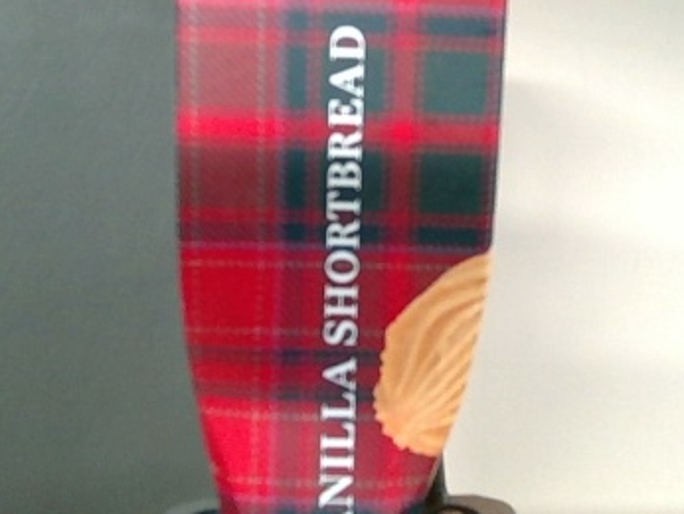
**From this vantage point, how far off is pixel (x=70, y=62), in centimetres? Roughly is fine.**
It's roughly 30 centimetres from the lens.

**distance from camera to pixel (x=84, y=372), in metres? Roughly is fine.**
Approximately 0.32 metres.

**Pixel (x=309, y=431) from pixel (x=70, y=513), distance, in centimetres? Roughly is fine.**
roughly 27 centimetres

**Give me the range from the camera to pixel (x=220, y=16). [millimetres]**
Roughly 84 millimetres.

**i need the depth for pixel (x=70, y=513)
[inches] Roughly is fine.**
That's 13 inches.

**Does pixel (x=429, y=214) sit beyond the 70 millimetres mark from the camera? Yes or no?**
yes

